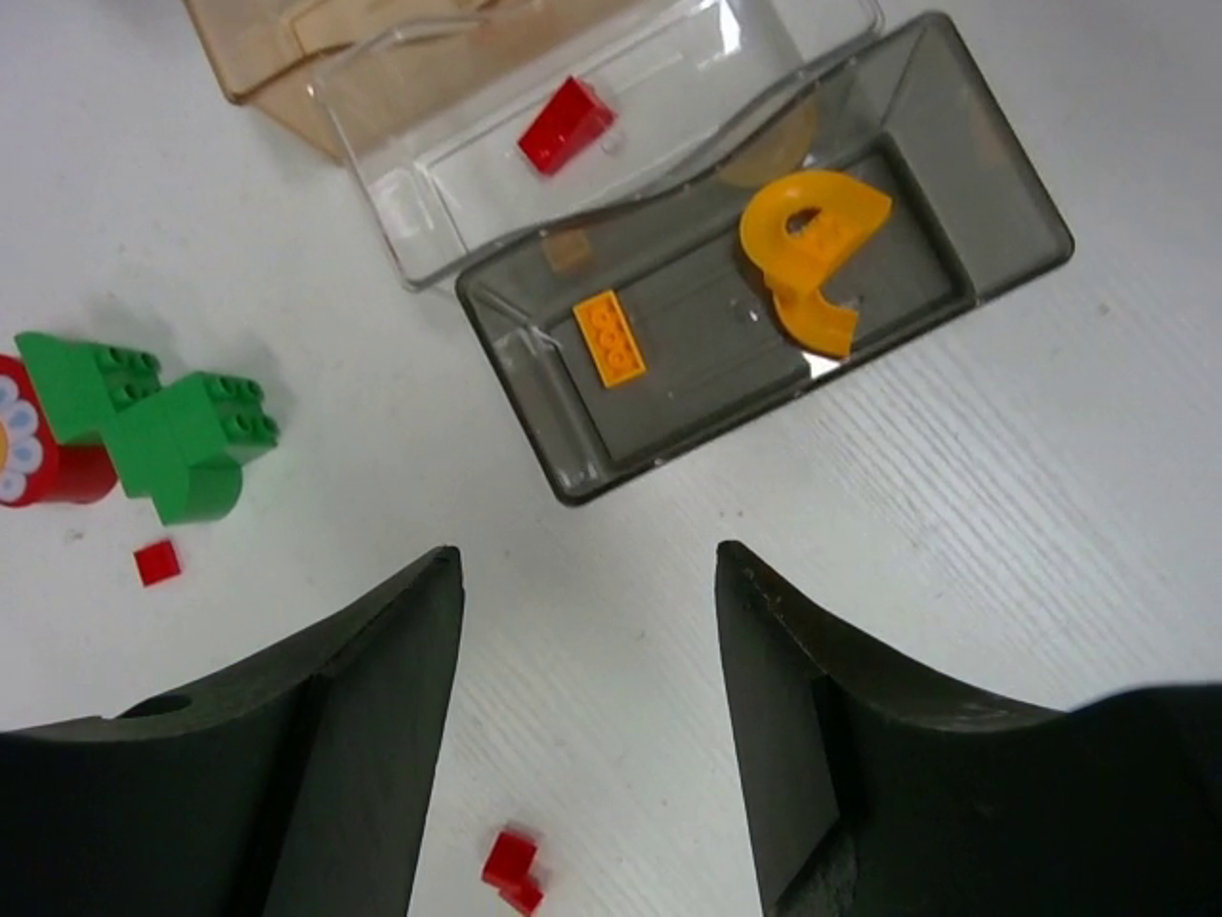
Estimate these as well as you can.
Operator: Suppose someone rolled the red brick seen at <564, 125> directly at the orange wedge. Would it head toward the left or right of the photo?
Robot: Right
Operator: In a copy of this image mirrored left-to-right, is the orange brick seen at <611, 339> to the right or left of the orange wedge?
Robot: Right
